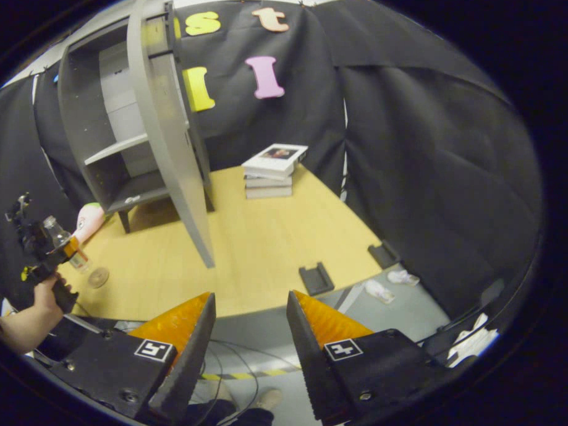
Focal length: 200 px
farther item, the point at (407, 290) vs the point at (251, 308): the point at (407, 290)
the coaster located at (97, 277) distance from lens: 0.336 metres
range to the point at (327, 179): 1.142 metres
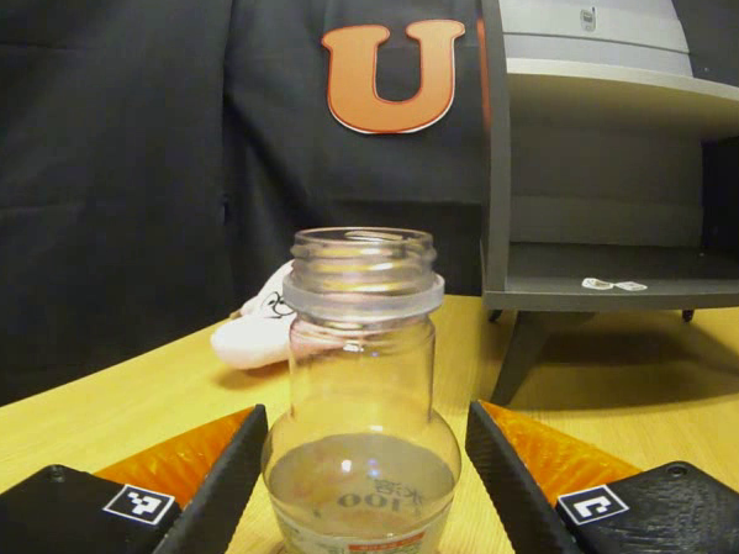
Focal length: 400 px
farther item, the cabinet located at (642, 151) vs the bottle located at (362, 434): the cabinet
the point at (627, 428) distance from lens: 0.241 metres
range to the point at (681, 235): 0.403 metres
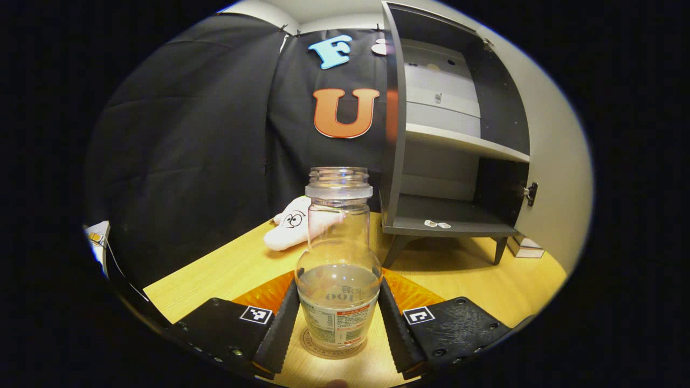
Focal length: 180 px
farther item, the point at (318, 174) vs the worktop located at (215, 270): the worktop located at (215, 270)
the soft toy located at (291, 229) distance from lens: 0.350 metres
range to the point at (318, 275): 0.091 metres
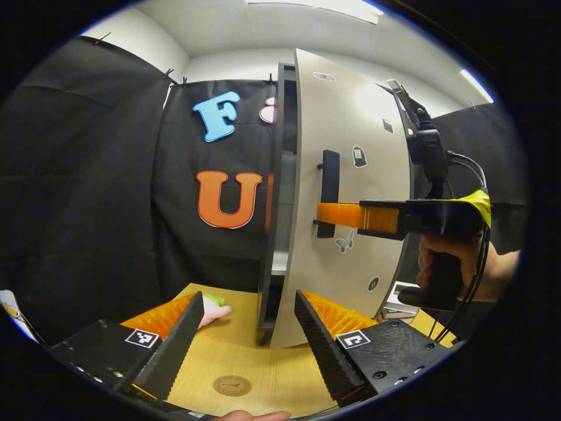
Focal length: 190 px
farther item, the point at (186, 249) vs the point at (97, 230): the point at (186, 249)
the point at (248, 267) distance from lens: 0.755 metres
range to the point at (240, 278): 0.756 metres
